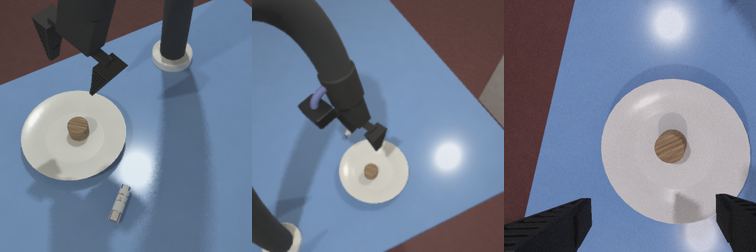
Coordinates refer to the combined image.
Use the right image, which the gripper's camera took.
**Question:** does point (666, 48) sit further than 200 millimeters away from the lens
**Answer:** yep

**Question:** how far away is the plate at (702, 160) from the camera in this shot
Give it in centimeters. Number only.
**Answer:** 30.7

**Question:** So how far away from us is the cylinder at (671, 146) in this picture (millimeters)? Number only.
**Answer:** 288

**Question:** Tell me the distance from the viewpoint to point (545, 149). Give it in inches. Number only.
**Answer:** 15.4

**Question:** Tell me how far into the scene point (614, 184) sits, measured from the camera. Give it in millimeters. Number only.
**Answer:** 338

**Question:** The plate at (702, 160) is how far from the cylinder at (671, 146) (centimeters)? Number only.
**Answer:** 5.5

